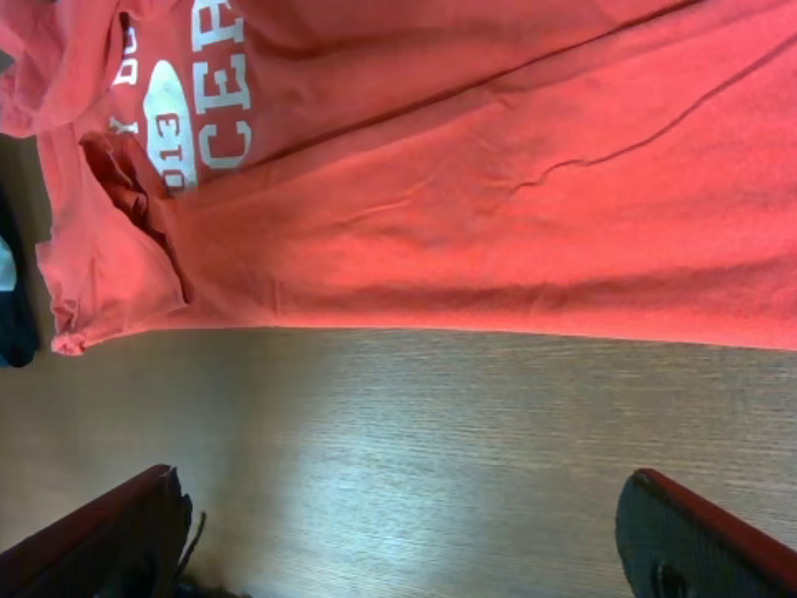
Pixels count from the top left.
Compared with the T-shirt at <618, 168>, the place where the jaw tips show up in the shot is lower.
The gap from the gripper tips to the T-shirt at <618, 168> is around 183 millimetres.
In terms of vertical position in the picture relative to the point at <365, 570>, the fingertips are further up.
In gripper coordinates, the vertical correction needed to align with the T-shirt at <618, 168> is 26 millimetres up.
